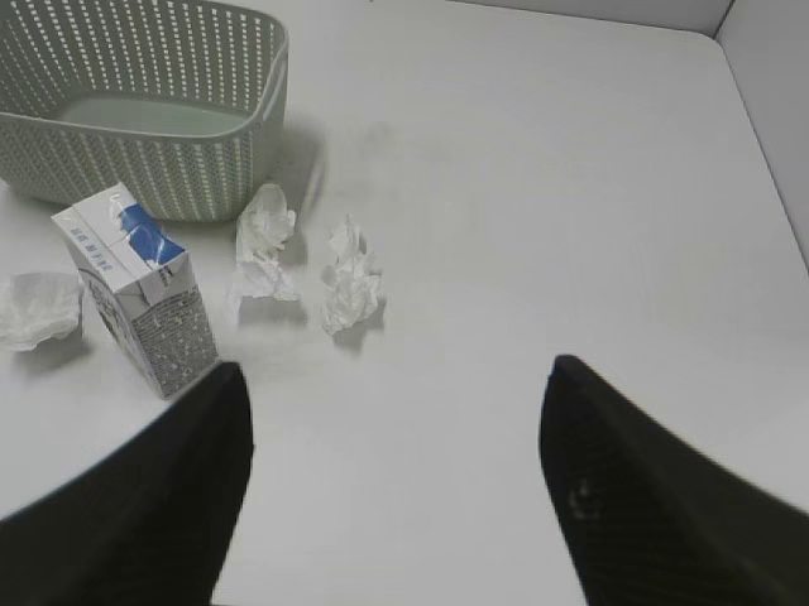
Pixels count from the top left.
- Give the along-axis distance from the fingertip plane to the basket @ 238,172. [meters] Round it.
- About 0.29 m along the axis.
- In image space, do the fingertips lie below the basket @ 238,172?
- Yes.
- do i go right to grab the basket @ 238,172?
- No.
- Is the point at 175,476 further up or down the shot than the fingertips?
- The point at 175,476 is further down in the shot.
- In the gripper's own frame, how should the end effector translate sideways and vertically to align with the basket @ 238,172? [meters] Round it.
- Move 0.10 m to the left and 0.03 m down.
